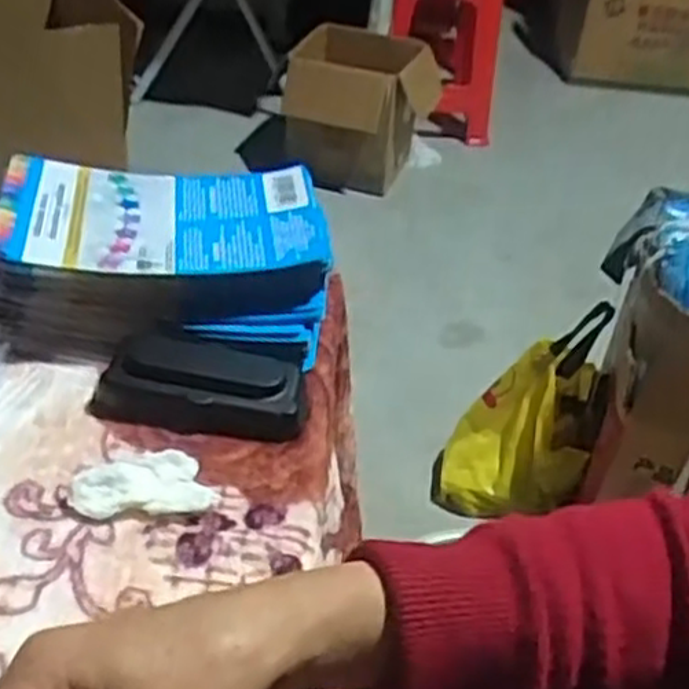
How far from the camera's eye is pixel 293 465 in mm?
470

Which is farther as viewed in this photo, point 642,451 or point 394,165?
point 394,165

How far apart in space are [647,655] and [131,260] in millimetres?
321

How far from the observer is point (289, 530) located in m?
0.433

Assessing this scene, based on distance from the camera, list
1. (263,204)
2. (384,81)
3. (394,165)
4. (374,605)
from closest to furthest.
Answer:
(374,605), (263,204), (384,81), (394,165)

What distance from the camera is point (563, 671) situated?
35.5 cm

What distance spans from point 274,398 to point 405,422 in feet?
4.697

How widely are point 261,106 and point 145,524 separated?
2.279 m

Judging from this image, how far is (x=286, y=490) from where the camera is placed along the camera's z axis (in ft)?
1.487

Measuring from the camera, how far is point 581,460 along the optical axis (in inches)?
57.09

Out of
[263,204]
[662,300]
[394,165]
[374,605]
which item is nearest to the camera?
[374,605]

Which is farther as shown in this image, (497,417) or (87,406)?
(497,417)

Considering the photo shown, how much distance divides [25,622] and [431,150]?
239.3 centimetres

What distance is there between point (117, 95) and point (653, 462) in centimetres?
101.9

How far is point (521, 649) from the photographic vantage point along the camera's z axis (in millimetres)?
348

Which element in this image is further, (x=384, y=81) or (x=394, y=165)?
(x=394, y=165)

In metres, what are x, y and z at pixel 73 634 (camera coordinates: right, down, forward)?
(-0.090, 0.096, 0.299)

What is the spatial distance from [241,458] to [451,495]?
3.609 feet

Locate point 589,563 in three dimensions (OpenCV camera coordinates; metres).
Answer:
(0.099, 0.088, 0.367)

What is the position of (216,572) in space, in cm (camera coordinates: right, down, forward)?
(-5.8, 10.3, 41.0)

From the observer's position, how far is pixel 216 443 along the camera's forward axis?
0.475 meters

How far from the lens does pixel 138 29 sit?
1.477m

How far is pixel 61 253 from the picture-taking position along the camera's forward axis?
495mm
